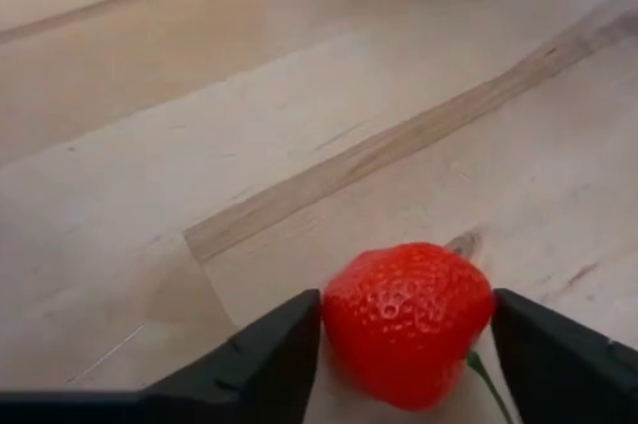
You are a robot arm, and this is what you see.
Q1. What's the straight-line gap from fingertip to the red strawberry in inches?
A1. 0.7 inches

